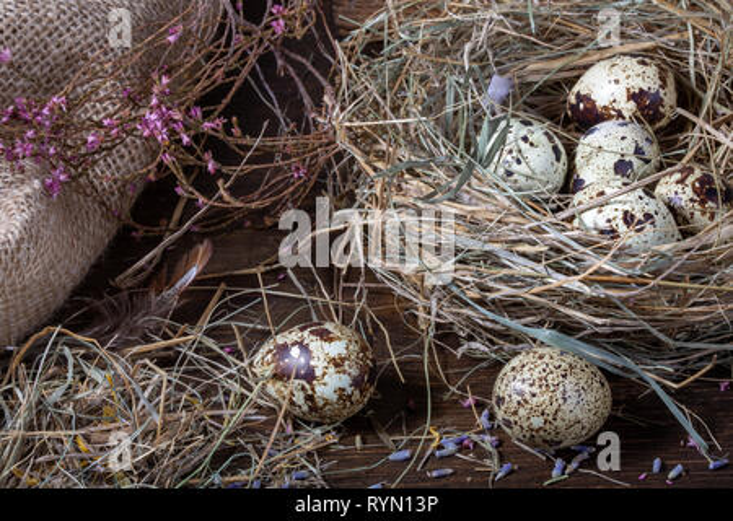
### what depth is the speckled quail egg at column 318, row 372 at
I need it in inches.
15.4 inches

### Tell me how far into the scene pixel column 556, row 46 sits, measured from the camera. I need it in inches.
18.7 inches

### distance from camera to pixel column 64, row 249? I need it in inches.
17.1 inches

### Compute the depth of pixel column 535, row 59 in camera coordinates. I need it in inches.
18.5 inches

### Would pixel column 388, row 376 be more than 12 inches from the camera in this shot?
yep

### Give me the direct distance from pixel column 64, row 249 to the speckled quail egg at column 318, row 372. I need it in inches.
3.6 inches

